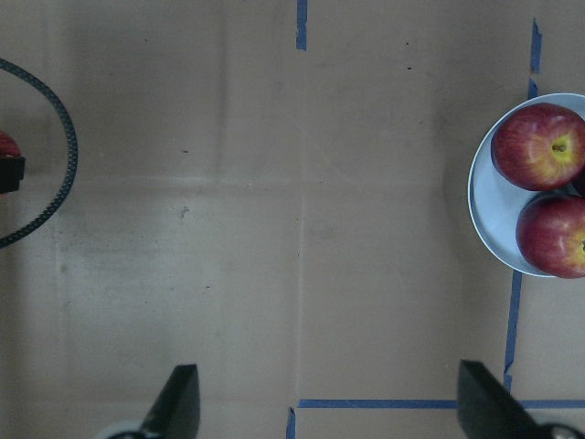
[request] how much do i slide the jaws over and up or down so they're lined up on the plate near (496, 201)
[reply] 19.4 cm to the right, 5.1 cm up
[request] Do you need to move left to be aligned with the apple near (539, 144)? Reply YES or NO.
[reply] NO
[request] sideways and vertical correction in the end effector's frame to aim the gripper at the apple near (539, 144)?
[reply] 19.9 cm to the right, 10.4 cm up
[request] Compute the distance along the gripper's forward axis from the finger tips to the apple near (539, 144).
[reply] 21.4 cm
